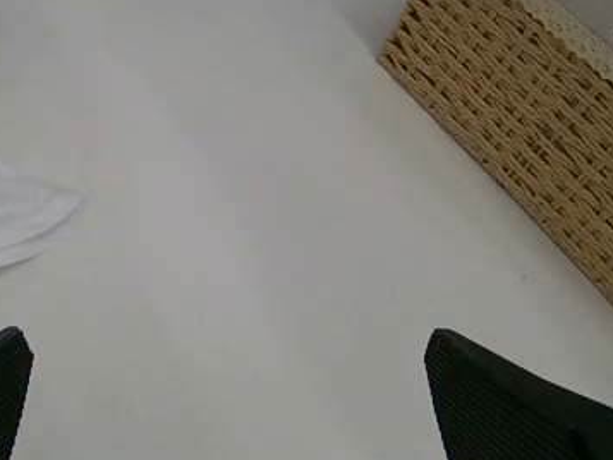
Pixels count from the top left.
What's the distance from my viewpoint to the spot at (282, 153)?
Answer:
Close to 55.0 cm.
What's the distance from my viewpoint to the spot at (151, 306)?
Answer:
Close to 42.6 cm.
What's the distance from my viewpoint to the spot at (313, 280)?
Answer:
Close to 48.1 cm.
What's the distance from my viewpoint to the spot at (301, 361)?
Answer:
Close to 43.9 cm.
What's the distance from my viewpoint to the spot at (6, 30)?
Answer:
Close to 53.5 cm.
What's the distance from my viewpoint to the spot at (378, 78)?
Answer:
Close to 65.2 cm.
